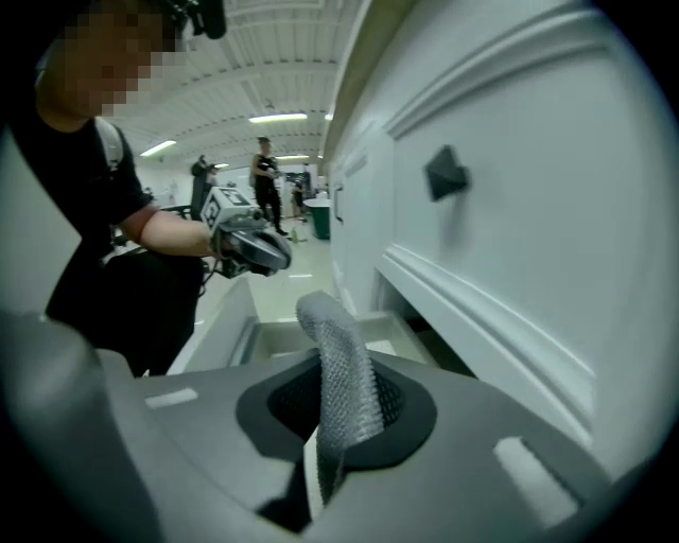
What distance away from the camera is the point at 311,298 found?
0.370 feet

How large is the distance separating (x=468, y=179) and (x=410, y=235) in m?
0.08

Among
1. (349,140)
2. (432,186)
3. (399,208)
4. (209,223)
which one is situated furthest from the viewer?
(349,140)

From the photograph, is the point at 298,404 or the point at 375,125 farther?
the point at 375,125

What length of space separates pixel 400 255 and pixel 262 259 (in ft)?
0.65

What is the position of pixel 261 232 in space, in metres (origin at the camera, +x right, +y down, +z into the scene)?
(-0.147, -0.067, 0.272)

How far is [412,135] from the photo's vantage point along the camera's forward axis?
111mm

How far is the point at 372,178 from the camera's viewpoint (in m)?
0.22

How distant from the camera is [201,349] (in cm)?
10.6

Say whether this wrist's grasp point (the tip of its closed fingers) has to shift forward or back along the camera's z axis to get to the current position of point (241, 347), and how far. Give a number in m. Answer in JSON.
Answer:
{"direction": "forward", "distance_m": 0.058}

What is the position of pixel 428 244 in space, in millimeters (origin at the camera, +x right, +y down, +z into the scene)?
(71, -21, 122)

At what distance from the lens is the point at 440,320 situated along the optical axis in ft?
0.34

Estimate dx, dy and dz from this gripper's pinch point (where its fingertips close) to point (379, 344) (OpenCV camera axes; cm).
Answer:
(7.4, 8.0, 15.9)

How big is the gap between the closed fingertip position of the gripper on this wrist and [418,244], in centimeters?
11.1

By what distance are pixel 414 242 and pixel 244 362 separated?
22.5 cm

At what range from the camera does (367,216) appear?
0.26m

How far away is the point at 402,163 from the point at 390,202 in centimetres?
4.6

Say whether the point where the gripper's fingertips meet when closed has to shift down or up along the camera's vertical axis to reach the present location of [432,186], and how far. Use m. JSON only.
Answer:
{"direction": "up", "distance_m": 0.105}

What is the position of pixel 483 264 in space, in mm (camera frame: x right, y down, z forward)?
(80, -3, 73)

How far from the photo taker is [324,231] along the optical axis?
256.5 cm

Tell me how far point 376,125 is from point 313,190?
13.864 feet

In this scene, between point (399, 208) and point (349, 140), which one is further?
point (349, 140)

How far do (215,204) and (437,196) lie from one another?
0.31 metres

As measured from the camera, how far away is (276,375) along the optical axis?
64mm

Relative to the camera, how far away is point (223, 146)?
324.2 cm

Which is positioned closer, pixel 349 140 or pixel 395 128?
pixel 395 128

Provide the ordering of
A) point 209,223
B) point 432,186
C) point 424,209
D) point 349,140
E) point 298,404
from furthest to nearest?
point 349,140 > point 209,223 > point 424,209 > point 432,186 > point 298,404
